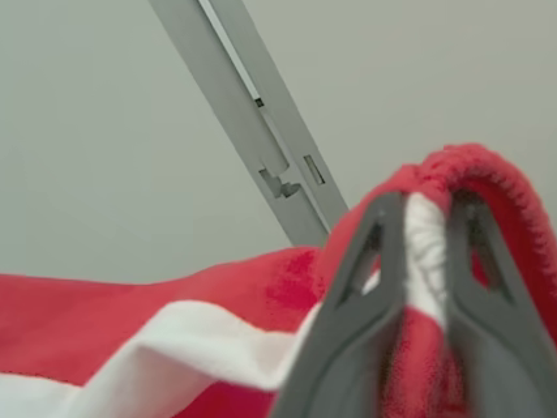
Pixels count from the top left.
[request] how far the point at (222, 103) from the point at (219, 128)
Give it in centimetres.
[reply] 2.7
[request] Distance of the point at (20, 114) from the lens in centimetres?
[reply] 70.8
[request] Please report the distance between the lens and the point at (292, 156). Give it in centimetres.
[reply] 64.4
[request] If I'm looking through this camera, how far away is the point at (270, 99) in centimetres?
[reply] 62.1
